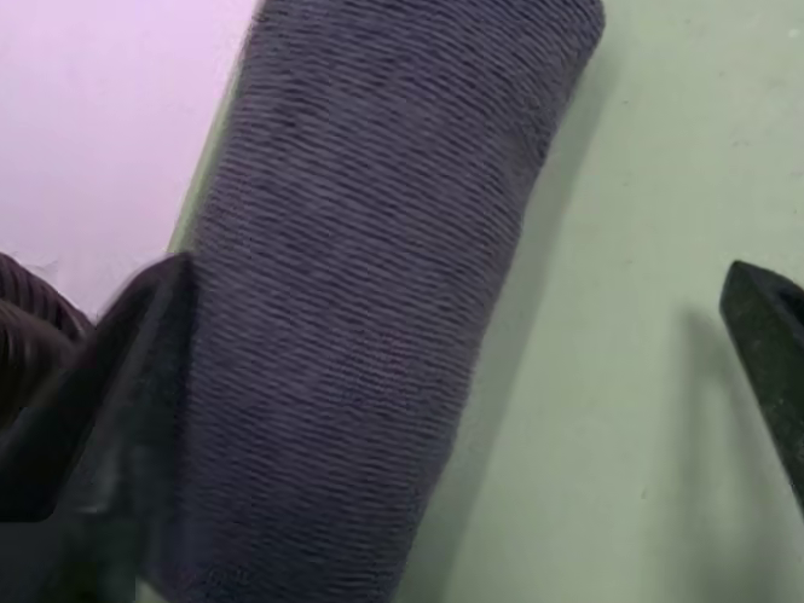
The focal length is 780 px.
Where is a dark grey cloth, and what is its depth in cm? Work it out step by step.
Location: (431, 21)
Opposite edges: (197, 215), (488, 321)
Size in pixels = sqrt((488 - 197)^2 + (321 - 215)^2) = 310 px
True size: about 5.1 cm
Depth = focal length * true size / size in pixels = 780 * 5.1 / 310 = 12.8 cm
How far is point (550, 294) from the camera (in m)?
0.15
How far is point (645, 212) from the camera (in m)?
0.15
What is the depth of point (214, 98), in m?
0.19
